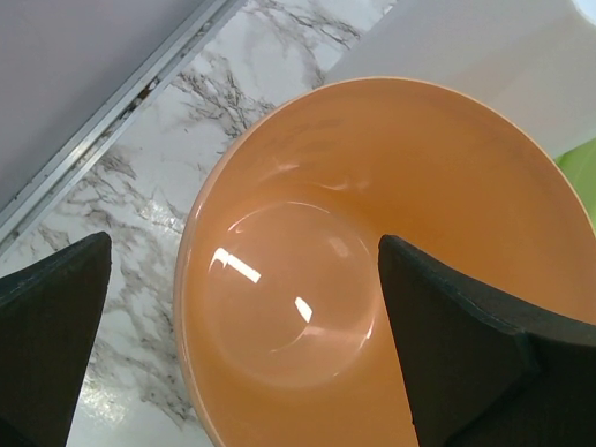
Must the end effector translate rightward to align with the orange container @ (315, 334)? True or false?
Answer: true
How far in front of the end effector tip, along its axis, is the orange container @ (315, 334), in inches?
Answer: 3.1 inches
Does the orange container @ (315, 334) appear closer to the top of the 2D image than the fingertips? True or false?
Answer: false
